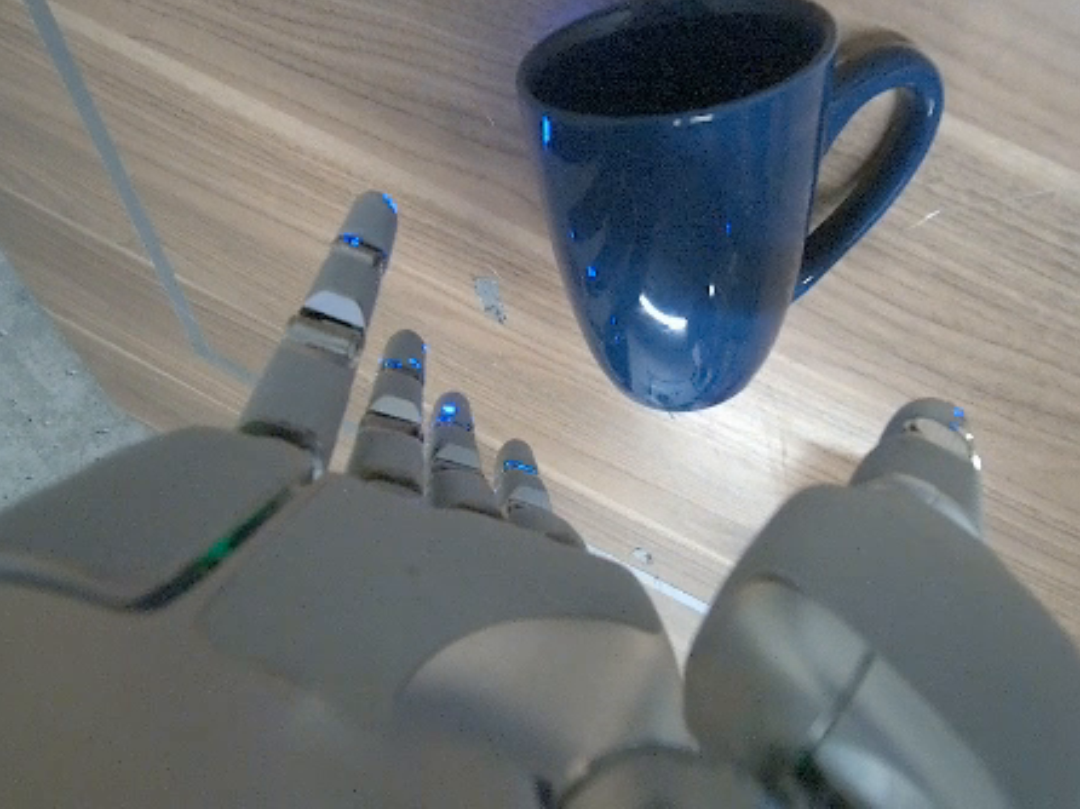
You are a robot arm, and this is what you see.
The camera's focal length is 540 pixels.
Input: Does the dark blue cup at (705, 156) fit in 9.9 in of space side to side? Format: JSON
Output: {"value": true}
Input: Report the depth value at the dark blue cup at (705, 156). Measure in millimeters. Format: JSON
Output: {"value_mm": 123}
